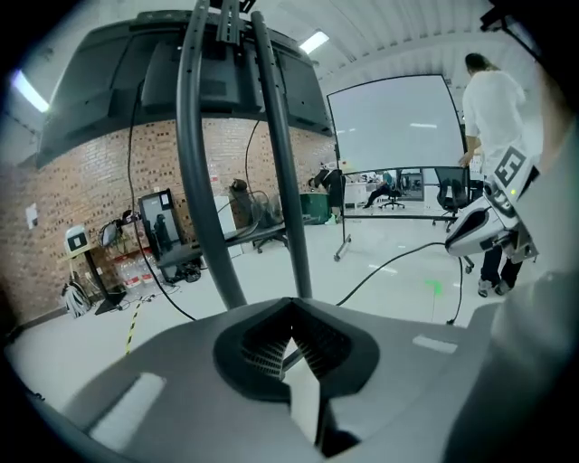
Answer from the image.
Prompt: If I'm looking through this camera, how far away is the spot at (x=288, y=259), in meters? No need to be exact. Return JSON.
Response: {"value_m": 1.58}

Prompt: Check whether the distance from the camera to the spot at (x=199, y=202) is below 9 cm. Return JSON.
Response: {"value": false}

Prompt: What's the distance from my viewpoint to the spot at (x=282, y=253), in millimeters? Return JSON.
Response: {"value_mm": 1769}

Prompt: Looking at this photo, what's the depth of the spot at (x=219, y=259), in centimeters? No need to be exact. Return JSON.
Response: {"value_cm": 23}

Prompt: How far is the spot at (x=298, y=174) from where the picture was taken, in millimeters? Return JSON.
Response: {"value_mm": 3081}

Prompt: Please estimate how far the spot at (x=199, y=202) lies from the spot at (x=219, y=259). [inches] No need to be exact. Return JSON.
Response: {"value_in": 4}

